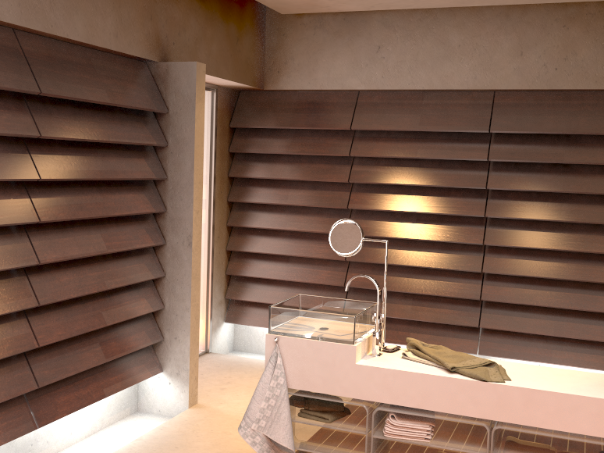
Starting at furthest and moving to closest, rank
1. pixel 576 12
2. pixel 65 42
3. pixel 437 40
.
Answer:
pixel 437 40 > pixel 576 12 > pixel 65 42

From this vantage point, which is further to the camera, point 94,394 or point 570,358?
point 570,358

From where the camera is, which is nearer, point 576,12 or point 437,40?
point 576,12

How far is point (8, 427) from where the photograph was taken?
312 cm

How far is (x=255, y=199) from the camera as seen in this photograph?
17.3 feet

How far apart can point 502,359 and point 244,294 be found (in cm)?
198

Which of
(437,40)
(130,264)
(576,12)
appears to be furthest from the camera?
(437,40)

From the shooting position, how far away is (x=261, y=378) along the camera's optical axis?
3057mm

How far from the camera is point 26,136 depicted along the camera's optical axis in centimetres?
307

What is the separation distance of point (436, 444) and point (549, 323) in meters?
2.01

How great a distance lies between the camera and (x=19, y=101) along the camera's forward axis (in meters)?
3.11

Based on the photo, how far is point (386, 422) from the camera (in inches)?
115

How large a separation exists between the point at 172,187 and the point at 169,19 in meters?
0.99

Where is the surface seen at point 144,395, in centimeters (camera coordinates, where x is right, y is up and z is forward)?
(-94, -101, 422)

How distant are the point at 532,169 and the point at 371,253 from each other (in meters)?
1.26

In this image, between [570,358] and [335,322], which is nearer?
[335,322]

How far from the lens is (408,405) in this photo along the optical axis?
2.87 meters

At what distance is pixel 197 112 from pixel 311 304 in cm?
135

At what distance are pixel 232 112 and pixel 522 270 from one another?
96.7 inches

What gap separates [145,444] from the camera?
3.59 meters

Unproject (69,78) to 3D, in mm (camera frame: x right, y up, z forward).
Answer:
(-1099, 702, 3338)

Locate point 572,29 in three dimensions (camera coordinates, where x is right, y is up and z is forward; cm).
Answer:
(175, 128, 437)

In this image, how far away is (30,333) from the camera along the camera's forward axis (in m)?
3.20
